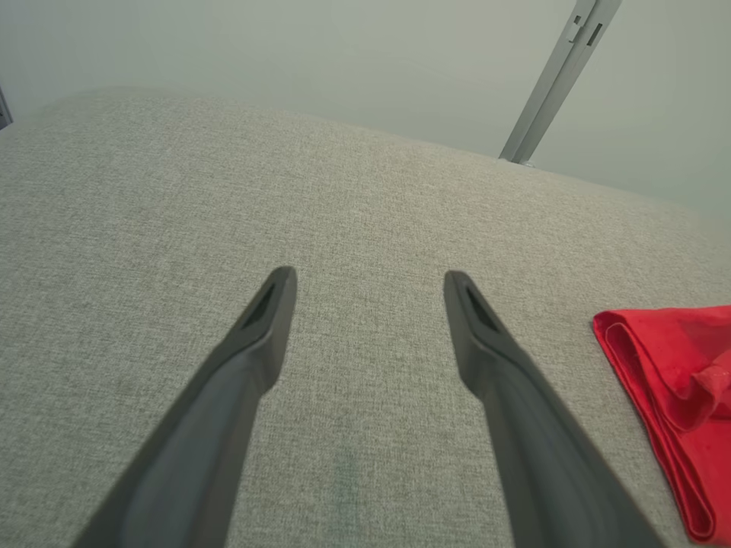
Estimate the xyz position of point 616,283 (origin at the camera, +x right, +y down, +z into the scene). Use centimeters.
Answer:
(19.0, 0.7, 28.3)

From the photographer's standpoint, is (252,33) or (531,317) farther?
(252,33)

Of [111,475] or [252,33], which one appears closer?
[111,475]

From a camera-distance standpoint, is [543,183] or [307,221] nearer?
[307,221]

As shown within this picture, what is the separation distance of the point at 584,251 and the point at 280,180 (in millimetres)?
248

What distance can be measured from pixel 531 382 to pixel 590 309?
0.218 m

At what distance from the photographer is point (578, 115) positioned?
2.147 ft

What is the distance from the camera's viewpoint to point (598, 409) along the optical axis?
205 millimetres

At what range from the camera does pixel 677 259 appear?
0.332 meters

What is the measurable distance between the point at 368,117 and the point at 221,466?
668mm

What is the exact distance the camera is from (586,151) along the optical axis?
2.314 feet

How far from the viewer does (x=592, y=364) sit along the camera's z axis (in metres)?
0.225

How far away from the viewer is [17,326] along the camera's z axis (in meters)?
0.162

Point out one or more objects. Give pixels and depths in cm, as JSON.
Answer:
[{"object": "garment", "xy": [702, 427], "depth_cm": 20.6}]

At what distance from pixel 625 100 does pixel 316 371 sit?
74.4 centimetres

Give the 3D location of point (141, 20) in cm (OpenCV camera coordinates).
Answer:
(-33.5, -37.9, 52.2)

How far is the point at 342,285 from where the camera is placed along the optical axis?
8.68 inches

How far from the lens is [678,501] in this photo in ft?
0.591
